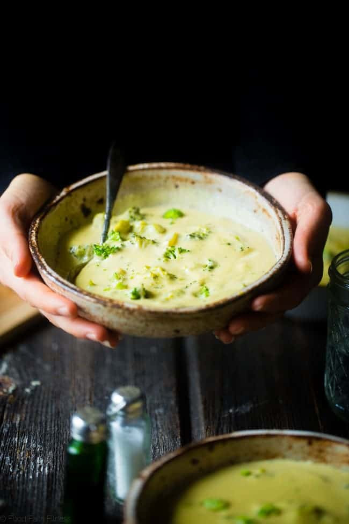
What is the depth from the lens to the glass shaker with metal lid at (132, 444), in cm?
62.4
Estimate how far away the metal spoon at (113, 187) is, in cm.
77.3
